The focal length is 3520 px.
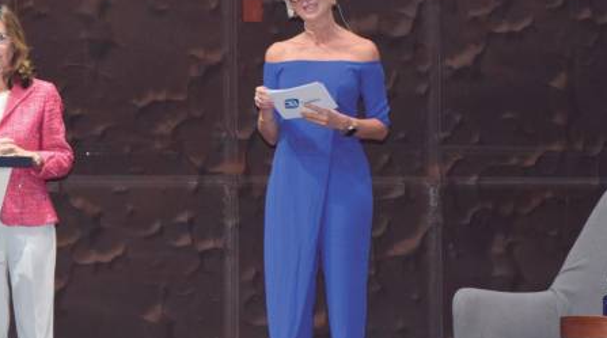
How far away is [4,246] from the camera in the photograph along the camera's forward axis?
13.2m

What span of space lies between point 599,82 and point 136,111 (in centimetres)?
282

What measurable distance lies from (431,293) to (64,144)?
3689 millimetres

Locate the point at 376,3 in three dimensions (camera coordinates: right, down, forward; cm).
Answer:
(34, -78, 1655)

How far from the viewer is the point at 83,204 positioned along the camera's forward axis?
1551cm

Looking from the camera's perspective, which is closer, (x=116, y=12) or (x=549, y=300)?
(x=549, y=300)

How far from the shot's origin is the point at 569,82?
17309 mm

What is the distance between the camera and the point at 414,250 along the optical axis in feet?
54.7

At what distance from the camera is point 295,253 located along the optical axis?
13046 mm

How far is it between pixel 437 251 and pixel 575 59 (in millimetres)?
1307

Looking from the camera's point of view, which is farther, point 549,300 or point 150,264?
point 150,264

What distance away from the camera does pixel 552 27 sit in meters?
17.2

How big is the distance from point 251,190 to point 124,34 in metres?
1.03

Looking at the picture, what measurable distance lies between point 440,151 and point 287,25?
1090 mm

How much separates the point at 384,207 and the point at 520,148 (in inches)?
35.7

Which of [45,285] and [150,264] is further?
[150,264]

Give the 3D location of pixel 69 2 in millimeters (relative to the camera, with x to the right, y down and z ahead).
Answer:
(-1024, -732, 15437)

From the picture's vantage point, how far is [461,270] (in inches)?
662

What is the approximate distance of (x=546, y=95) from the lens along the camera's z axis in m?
17.2

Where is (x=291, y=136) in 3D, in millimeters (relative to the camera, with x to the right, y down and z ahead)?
(-45, -120, 13012)

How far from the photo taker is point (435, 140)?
16.8 meters
